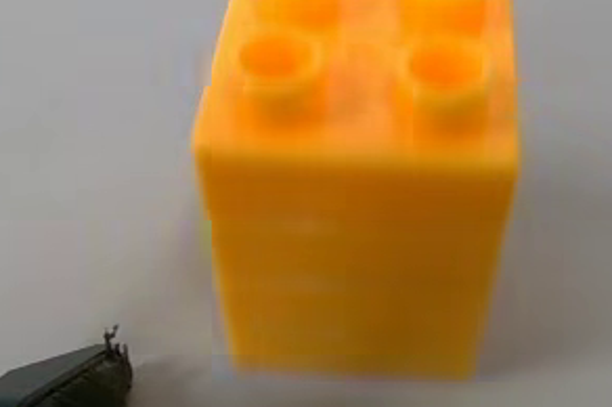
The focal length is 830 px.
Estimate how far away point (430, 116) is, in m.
0.07
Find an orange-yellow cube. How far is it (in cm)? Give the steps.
Position in the image: (357, 126)
Opposite edges: (192, 150), (519, 165)
Size in the image = sqrt((519 - 192)^2 + (165 - 150)^2) = 327 px
True size ≈ 2.9 cm
Distance from the camera = focal length * true size / size in the image = 830 * 2.9 / 327 = 7.4 cm
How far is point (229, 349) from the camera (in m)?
0.10
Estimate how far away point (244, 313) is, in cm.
9.1
